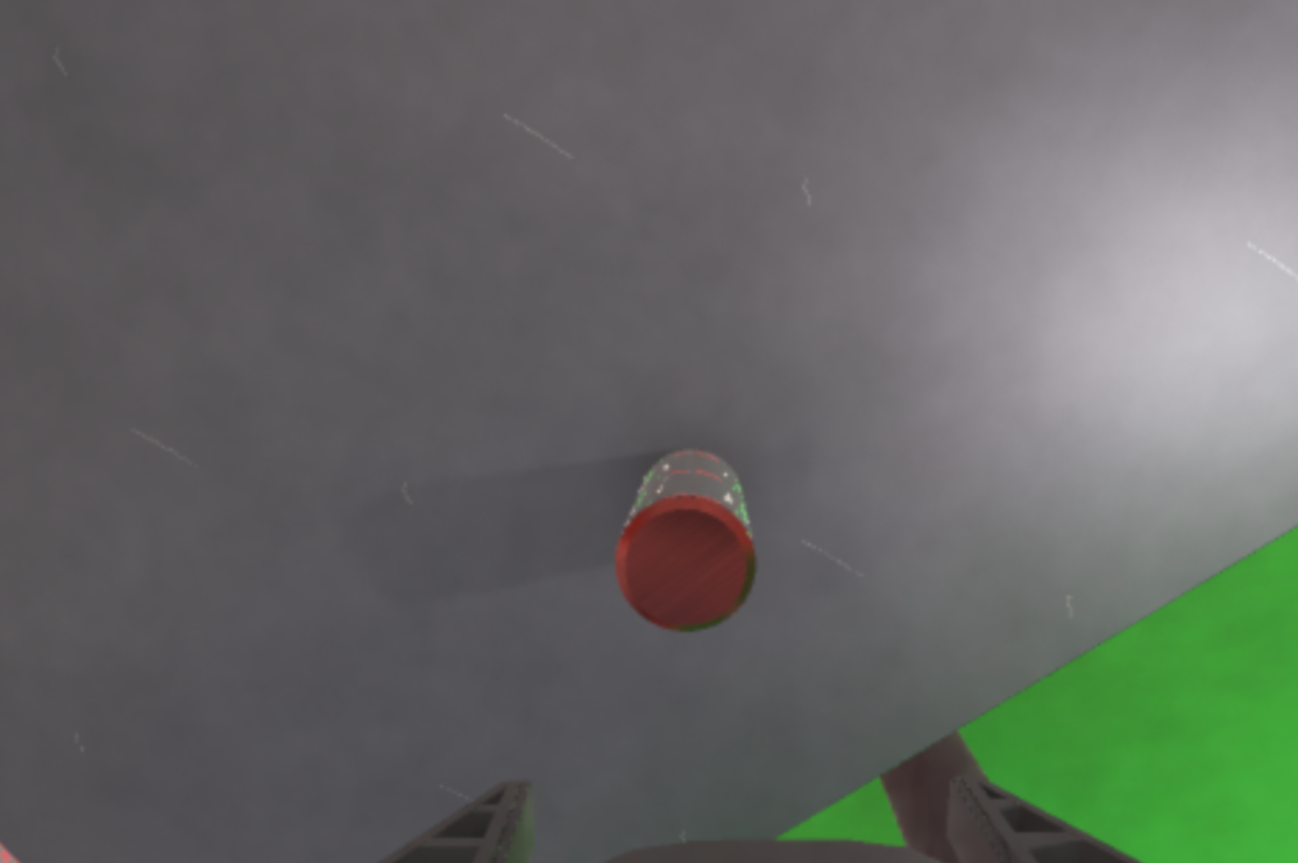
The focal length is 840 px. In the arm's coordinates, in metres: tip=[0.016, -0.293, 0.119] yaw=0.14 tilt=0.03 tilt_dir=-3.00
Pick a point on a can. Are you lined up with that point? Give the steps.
Can: pixel (686, 544)
Spot straight below the gripper: (724, 581)
Offset right in the image ≈ -0.013 m
Offset up in the image ≈ 0.014 m
Image right, in the arm's axes = (cos(yaw), sin(yaw)) = (cos(0.14), sin(0.14)) = (0.990, 0.140)
Image up, in the arm's axes = (-sin(yaw), cos(yaw)) = (-0.140, 0.990)
Move = offset right × image right + offset up × image up = -0.013 × (0.990, 0.140) + 0.014 × (-0.140, 0.990) = (-0.015, 0.012) m
Goal = tip + move = (0.016, -0.293) + (-0.015, 0.012) = (0.001, -0.281) m
Distance to move = √((-0.015)² + 0.012²) = 0.019 m
Lined up (within 0.02 m)? 0.019 < 0.02, so yes
